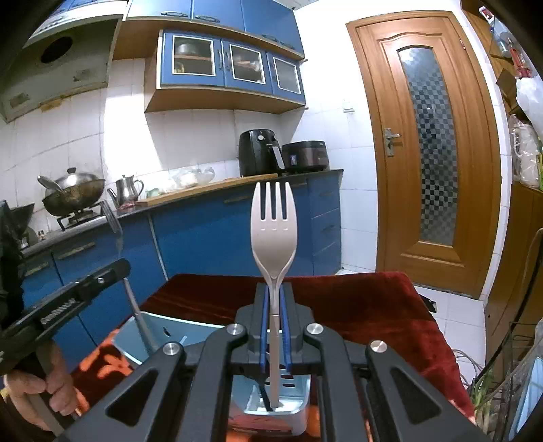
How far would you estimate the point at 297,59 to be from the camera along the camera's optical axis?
1178 millimetres

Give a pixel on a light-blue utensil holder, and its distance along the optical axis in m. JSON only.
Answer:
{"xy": [190, 332], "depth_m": 0.180}

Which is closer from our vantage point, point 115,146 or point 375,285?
point 375,285

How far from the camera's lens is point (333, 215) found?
1394 millimetres

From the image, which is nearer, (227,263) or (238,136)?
(227,263)

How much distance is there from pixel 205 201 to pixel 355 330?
0.646 metres

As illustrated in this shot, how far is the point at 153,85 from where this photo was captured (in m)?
0.676

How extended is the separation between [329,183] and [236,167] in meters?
0.632

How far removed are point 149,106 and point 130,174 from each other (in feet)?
1.259

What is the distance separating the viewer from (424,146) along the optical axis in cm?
90.1

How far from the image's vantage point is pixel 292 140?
1.555 metres

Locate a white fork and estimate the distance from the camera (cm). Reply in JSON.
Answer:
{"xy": [274, 231], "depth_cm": 12.5}

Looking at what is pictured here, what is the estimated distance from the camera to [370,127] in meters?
1.101

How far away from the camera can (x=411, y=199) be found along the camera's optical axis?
3.520ft

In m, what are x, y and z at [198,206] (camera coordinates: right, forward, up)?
(-0.265, 0.714, 0.105)

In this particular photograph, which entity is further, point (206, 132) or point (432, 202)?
point (206, 132)

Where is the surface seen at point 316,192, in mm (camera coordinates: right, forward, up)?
(265, 1212, 260)

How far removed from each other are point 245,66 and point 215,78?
25.8 cm

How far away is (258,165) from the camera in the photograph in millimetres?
1117
